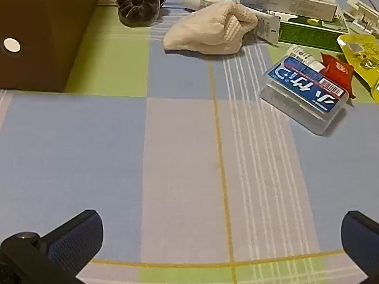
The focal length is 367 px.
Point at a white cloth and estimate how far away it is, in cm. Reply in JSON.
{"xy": [208, 29], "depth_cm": 37.3}
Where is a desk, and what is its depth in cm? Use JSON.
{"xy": [45, 127], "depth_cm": 31.0}
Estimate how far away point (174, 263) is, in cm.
25.2
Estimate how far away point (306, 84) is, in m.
0.35
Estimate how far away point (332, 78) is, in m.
0.38
